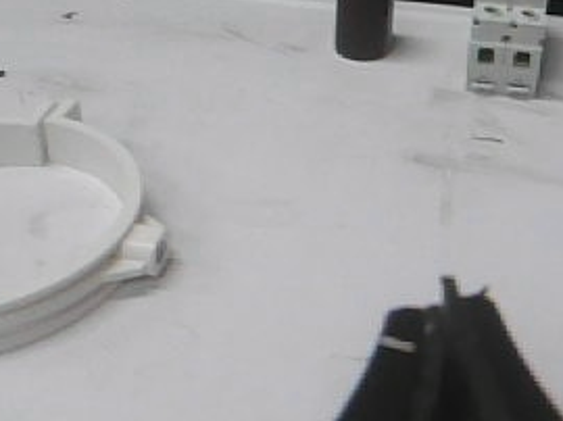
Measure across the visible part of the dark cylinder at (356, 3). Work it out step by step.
True size ≈ 2.8 cm
Opposite edges: (337, 2), (393, 6)
Apparent size = √((393 − 337)² + (6 − 2)²) = 56 px
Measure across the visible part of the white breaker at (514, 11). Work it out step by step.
True size ≈ 3.4 cm
Opposite edges: (474, 7), (545, 15)
Apparent size = √((545 − 474)² + (15 − 7)²) = 71 px
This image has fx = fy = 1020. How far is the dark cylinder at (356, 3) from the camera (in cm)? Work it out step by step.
Depth = focal length × true size ÷ apparent size = 1020 × 2.8 ÷ 56 = 51.0 cm
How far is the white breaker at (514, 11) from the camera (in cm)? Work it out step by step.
Depth = focal length × true size ÷ apparent size = 1020 × 3.4 ÷ 71 = 48.8 cm
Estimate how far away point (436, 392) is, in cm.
9.1
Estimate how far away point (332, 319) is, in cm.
36.6
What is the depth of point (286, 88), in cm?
49.8
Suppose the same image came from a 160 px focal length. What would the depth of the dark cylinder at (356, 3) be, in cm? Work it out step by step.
Depth = focal length × true size ÷ apparent size = 160 × 2.8 ÷ 56 = 8.0 cm
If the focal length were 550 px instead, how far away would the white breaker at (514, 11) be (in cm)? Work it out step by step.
Depth = focal length × true size ÷ apparent size = 550 × 3.4 ÷ 71 = 26.3 cm
